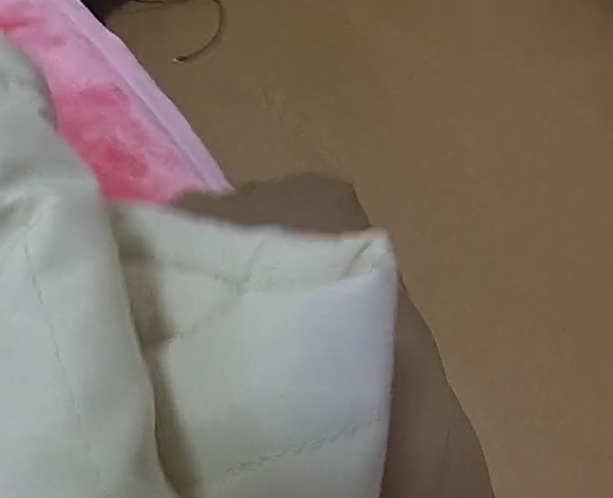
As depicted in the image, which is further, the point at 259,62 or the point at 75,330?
the point at 259,62

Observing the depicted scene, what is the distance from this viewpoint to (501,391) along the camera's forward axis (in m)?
0.69

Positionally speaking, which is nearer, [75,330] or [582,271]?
[75,330]

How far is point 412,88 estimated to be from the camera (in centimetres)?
96.3

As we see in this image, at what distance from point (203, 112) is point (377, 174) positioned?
1.151 ft

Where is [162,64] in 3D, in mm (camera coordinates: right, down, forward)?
(-277, -394, 1102)

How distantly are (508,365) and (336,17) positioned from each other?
0.75 meters

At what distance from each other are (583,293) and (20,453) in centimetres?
80.4

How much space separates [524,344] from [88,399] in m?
0.73

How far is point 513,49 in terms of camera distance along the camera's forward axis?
3.215 ft

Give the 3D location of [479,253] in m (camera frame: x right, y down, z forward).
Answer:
(0.256, -0.001, 0.794)

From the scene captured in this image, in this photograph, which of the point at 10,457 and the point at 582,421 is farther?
the point at 582,421

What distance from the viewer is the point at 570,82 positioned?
3.029 feet

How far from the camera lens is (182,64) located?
109.2 centimetres

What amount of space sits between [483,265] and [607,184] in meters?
0.28

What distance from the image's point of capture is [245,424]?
8.8 centimetres

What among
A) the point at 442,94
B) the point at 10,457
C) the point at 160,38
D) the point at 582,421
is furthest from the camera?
the point at 160,38

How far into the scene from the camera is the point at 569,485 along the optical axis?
62.0cm

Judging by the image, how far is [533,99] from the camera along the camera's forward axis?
91.5 cm

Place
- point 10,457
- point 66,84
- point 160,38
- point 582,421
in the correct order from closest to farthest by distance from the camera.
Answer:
1. point 10,457
2. point 66,84
3. point 582,421
4. point 160,38

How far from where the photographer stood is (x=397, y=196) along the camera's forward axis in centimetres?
86.0

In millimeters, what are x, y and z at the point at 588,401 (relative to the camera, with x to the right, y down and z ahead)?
(394, 176, 668)

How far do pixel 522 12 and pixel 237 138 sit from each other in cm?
66.3
